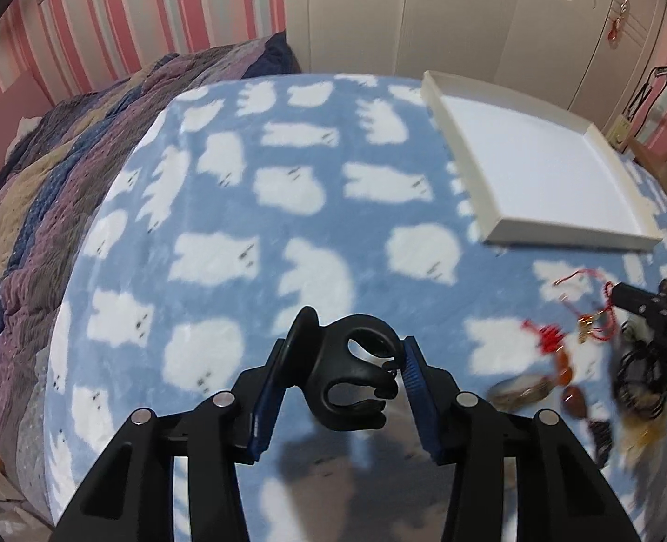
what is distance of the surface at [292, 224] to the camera 211 millimetres
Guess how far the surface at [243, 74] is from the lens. 743 millimetres
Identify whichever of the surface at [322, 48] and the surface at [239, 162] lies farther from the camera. The surface at [322, 48]
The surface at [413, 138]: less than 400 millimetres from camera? Yes
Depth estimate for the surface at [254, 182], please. 230 millimetres
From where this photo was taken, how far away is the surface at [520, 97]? 290 millimetres
